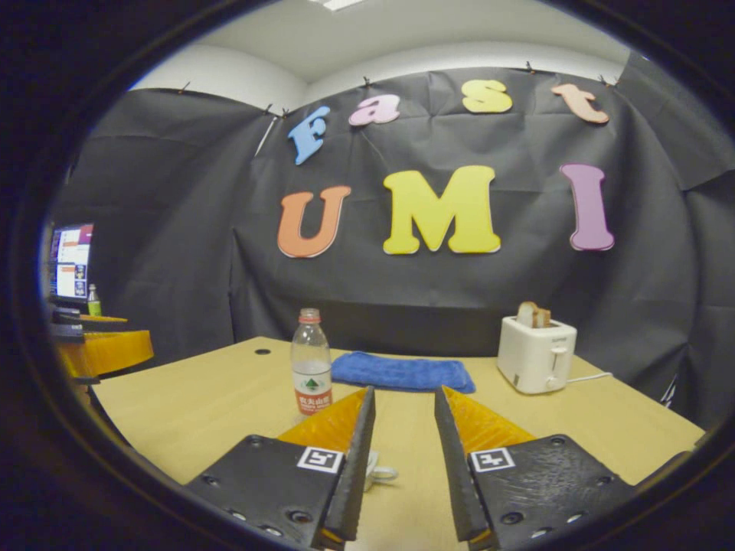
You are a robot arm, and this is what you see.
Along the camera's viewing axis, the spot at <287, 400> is 43.8 centimetres out.
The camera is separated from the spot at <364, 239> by 80.8 centimetres.
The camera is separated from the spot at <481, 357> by 66.5 centimetres.
